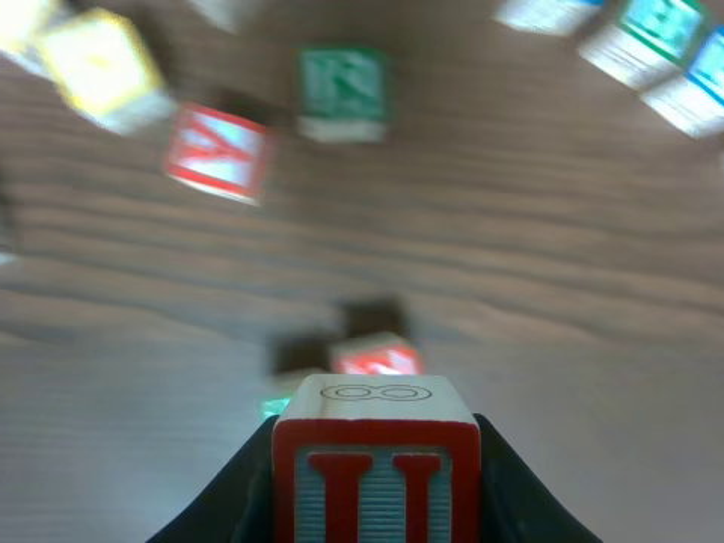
Operator: What distance separates pixel <688, 180> from pixel <677, 506>? Use centimeters. Answer in JSON.
Robot: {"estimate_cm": 16.9}
Operator: What distance separates pixel <107, 518> from pixel <122, 171>? Use centimeters. Answer in JSON.
Robot: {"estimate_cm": 15.5}
Operator: What distance separates pixel <466, 352> from pixel <570, 329>? Use centimeters. Answer in JSON.
Robot: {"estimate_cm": 5.4}
Operator: Find the depth of pixel <466, 352>. Use centimeters. Answer in JSON.
Robot: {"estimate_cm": 23.6}
Operator: Which one's nearer, pixel <234, 484> or pixel <677, 506>? Answer in JSON.
Robot: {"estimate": "pixel <234, 484>"}
Operator: What's the depth to pixel <122, 171>? Use centimeters. Answer in JSON.
Robot: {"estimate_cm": 21.5}
Operator: Looking at this photo, what's the depth of pixel <107, 518>? Use centimeters. Answer in JSON.
Robot: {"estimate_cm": 21.9}
Operator: What depth would a depth sensor at the camera report for pixel <688, 180>? Use centimeters. Answer in JSON.
Robot: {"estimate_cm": 24.7}
